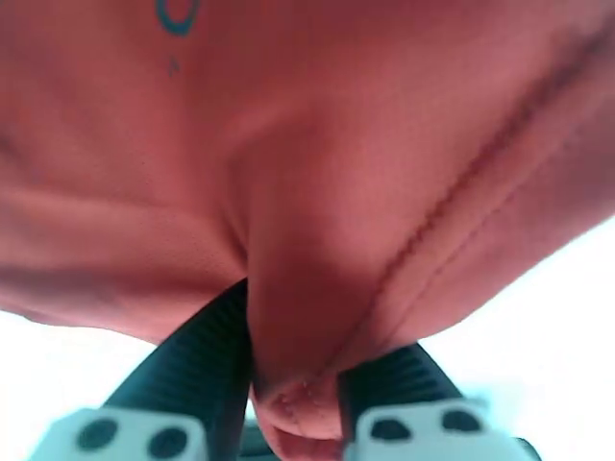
the point at (33, 370) observed depth - 0.18 m
lens-to-point at (502, 434) distance - 0.07 m
excess range of the point at (514, 419) relative to the point at (428, 365) - 0.14 m
